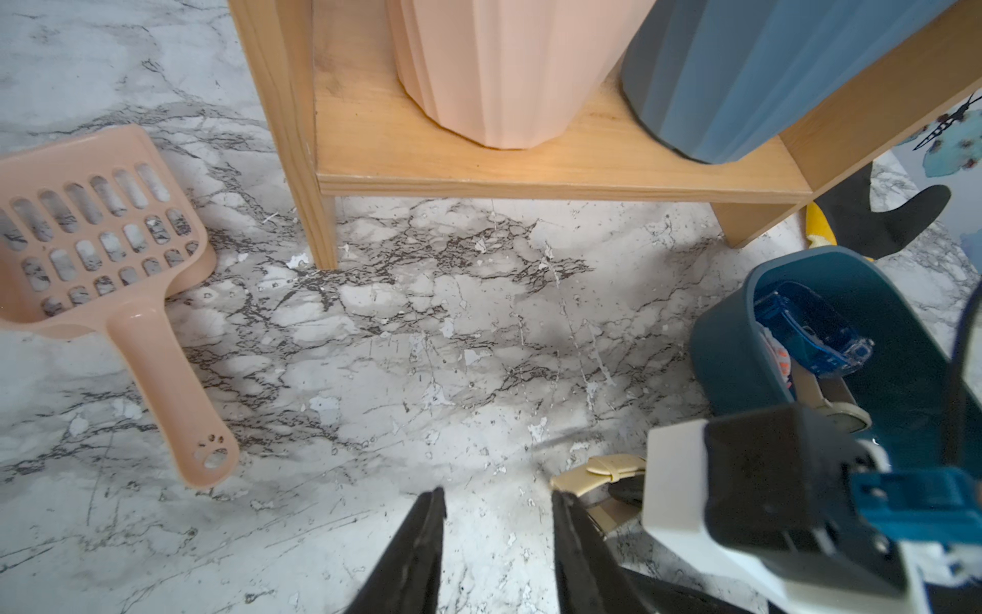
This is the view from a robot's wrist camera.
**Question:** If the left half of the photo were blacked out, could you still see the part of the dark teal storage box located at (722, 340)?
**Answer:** yes

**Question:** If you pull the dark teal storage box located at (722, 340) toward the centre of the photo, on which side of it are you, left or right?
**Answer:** left

